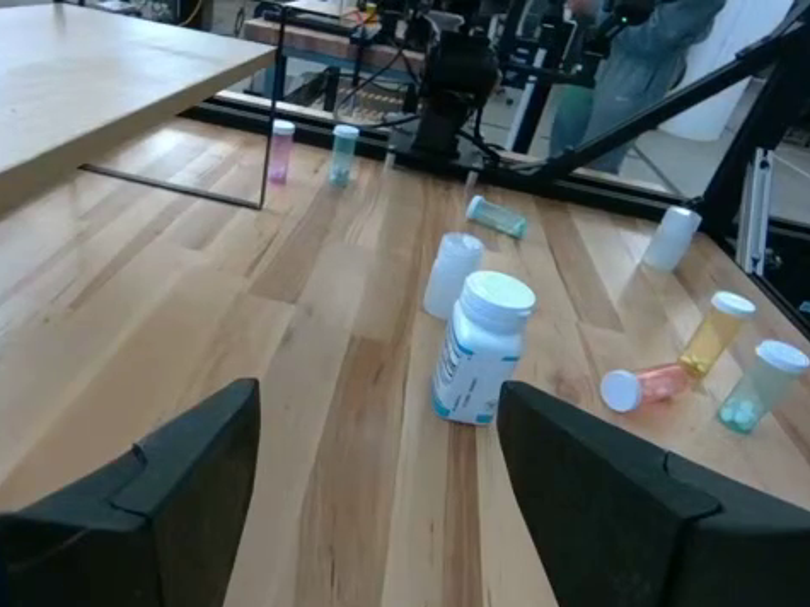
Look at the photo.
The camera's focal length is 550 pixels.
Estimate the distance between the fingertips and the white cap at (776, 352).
Distance is 14.0 inches.
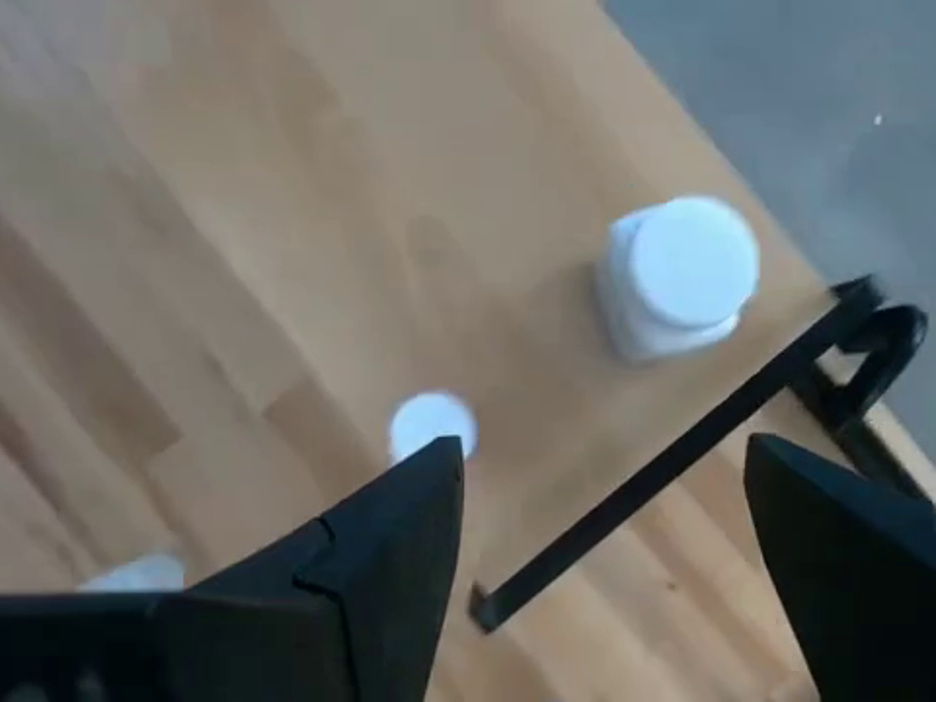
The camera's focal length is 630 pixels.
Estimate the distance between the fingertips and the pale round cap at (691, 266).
Distance is 3.7 inches.
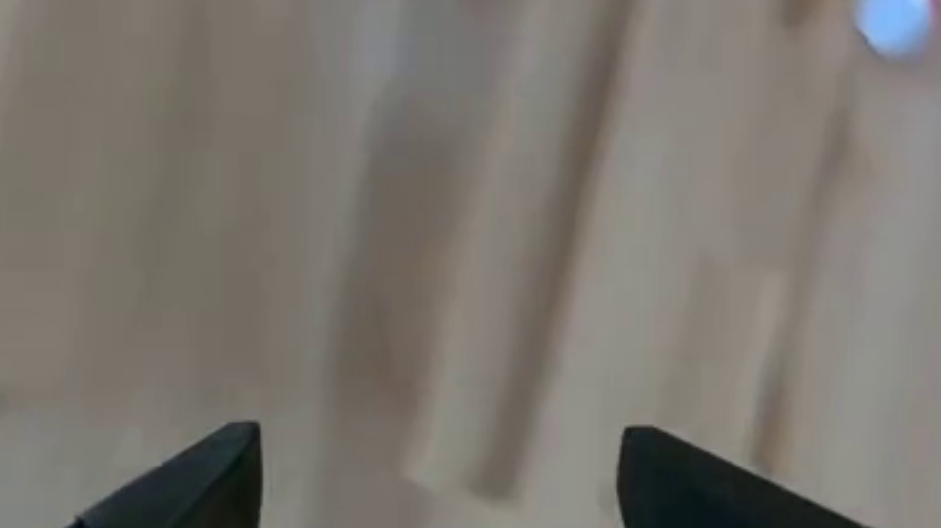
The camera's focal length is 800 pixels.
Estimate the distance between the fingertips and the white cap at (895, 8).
Distance is 11.9 inches.
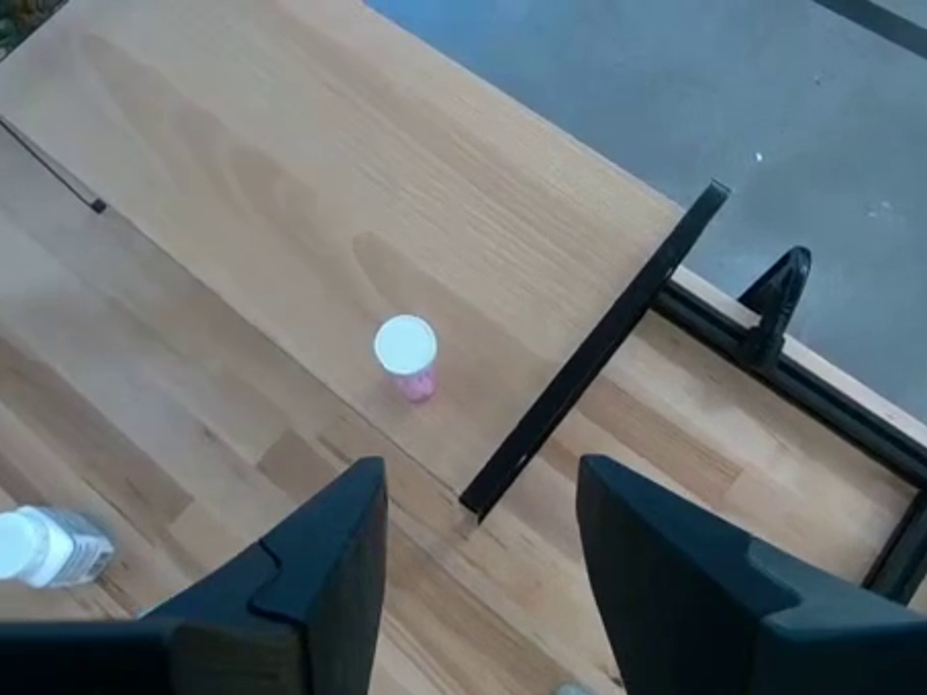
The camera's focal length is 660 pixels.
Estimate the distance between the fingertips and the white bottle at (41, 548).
Distance is 15.6 inches.
